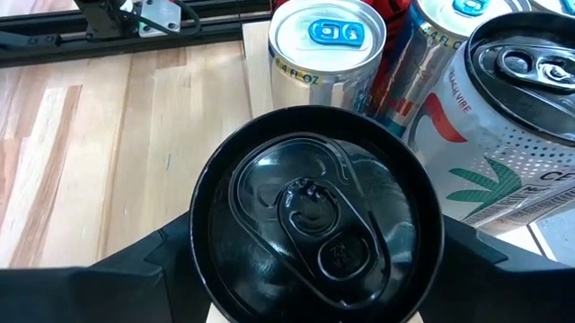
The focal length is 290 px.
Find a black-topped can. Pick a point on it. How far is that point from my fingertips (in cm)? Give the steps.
Where the fingertips would meet: at (314, 208), depth ≈ 10.9 cm
Black-topped can: at (316, 213), depth ≈ 7.7 cm
Ahead = object depth - fingertip depth = 7.7 - 10.9 = -3.2 cm
Right of the fingertips ≈ -0.2 cm
Down from the fingertips ≈ -0.4 cm
Straight-line distance = sqrt(ahead^2 + right^2 + down^2) = sqrt((-3.2)^2 + (-0.2)^2 + (-0.4)^2) = 3.2 cm
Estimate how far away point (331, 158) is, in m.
0.085
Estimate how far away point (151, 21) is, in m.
0.362
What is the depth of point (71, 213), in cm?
27.7
